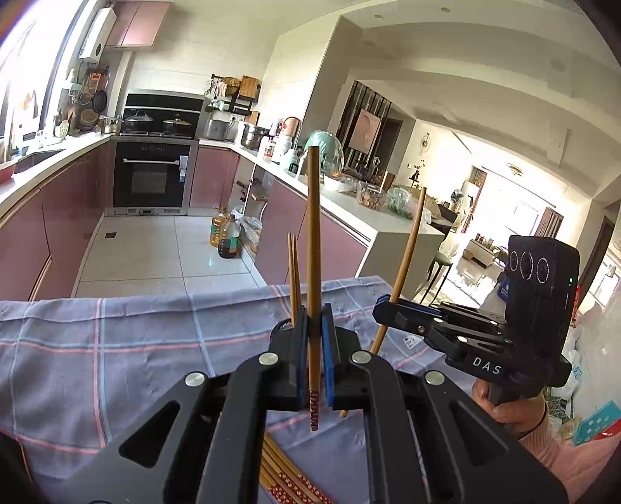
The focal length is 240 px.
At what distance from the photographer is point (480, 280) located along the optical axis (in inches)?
145.42

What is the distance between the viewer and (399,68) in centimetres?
199.5

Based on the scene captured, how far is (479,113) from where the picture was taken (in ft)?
7.72

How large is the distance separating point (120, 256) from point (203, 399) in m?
1.87

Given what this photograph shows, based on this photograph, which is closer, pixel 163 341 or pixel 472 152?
pixel 163 341

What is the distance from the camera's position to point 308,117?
1645mm

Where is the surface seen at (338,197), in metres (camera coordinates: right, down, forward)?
(0.115, -0.239, 1.053)

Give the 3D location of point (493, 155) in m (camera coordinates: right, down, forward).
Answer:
(4.240, -2.236, 4.059)

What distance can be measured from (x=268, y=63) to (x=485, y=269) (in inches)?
200.05

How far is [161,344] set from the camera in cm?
26.6

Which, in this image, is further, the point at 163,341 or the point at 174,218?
the point at 174,218

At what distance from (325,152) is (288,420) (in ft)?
5.43

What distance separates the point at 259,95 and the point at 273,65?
41.0 centimetres

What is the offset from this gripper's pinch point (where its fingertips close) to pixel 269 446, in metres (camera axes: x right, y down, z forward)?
(-0.049, 0.186, 0.069)

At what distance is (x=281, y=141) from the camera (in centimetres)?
169.6

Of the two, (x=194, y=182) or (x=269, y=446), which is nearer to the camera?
(x=269, y=446)

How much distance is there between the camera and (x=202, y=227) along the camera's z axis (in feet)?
6.84

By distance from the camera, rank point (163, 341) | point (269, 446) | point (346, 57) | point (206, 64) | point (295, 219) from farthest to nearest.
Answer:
point (206, 64) → point (346, 57) → point (295, 219) → point (163, 341) → point (269, 446)

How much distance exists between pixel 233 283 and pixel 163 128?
167.8 centimetres

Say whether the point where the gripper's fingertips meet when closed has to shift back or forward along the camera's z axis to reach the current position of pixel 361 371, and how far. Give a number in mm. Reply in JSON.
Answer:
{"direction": "back", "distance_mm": 56}

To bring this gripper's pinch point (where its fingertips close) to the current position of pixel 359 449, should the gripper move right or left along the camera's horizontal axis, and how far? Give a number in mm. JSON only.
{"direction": "right", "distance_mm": 59}

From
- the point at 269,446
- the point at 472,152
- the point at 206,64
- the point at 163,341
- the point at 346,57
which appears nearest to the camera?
the point at 269,446

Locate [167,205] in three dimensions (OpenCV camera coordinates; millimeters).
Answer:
(-1422, -442, 2005)

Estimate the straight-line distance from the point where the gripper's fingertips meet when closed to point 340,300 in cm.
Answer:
38.1

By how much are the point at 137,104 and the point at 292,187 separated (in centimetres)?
203.9

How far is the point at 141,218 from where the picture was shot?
1.86 m

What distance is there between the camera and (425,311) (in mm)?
170
